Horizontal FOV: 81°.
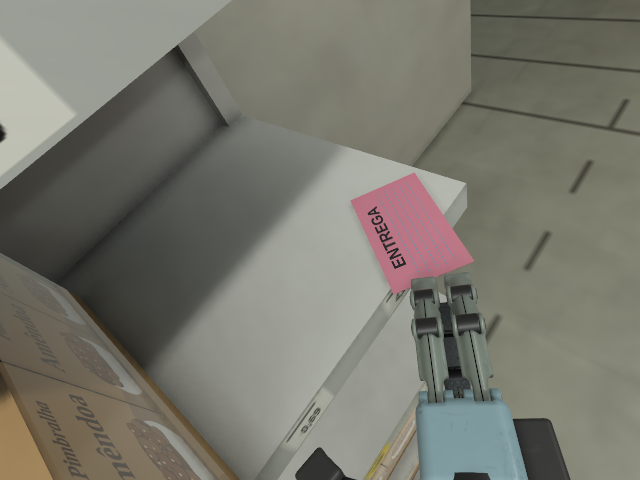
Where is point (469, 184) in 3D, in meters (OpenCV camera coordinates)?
(0.667, -0.248, 1.683)

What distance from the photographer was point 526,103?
1.850m

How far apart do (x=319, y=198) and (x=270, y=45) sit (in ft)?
2.480

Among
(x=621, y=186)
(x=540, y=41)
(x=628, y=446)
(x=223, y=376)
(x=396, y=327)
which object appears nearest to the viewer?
(x=223, y=376)

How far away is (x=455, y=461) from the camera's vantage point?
0.193m

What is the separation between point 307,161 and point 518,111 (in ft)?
5.751

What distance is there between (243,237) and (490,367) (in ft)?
0.979

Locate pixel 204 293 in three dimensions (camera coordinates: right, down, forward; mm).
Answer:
(-126, 58, 412)

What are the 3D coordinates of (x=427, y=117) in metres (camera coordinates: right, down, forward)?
(0.509, -0.580, 1.787)

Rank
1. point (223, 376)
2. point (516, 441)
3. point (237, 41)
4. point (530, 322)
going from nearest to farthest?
1. point (516, 441)
2. point (223, 376)
3. point (237, 41)
4. point (530, 322)

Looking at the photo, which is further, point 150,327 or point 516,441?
point 150,327

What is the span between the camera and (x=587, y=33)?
1995 mm

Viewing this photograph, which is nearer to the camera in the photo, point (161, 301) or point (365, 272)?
point (365, 272)

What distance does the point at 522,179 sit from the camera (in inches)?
63.36

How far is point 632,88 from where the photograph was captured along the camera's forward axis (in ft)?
5.567

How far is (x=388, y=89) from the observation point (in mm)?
1476

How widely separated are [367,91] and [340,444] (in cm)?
119.4

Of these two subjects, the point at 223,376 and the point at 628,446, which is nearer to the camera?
the point at 223,376

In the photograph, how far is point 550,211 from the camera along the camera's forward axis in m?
1.484

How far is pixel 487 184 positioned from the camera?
1652 mm

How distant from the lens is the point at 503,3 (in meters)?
2.399

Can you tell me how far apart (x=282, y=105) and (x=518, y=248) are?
1.021 metres

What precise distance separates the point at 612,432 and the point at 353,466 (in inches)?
37.14
